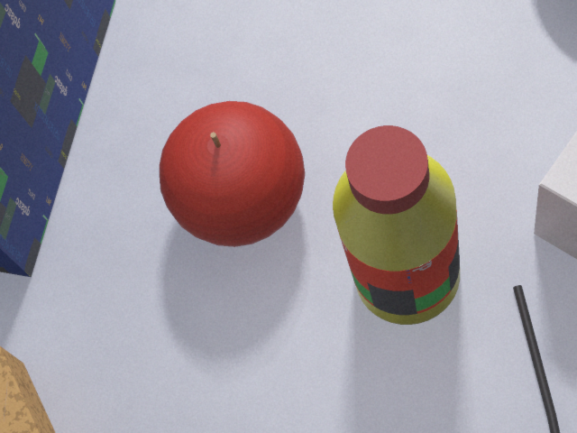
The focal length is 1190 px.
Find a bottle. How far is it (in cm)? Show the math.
Location: (398, 226)
Edge pixels: (338, 229), (456, 220)
Apparent size = √((456 - 338)² + (229 - 220)²) = 118 px
Physical size ≈ 4.6 cm
Distance = focal length × physical size / apparent size = 1190 × 4.6 / 118 = 46.4 cm
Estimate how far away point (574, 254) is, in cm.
52.9
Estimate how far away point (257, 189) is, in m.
0.512
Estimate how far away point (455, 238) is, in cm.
48.1
